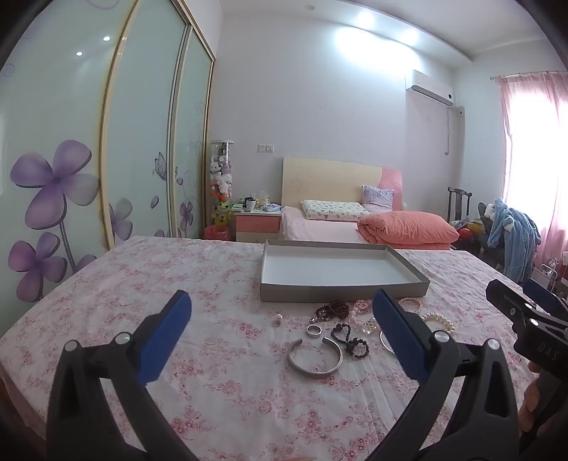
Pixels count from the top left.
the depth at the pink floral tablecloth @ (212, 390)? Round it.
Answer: 0.2 m
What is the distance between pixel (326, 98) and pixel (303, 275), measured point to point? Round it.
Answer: 2.4 m
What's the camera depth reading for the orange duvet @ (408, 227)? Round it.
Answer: 1.3 m
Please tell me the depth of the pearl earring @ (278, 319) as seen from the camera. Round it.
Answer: 0.3 m
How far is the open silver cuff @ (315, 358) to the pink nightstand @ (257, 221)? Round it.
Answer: 1.9 m
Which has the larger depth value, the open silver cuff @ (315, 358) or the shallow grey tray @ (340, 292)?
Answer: The shallow grey tray
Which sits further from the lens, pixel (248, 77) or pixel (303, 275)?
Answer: Pixel (248, 77)
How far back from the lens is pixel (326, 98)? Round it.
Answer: 2.1 m
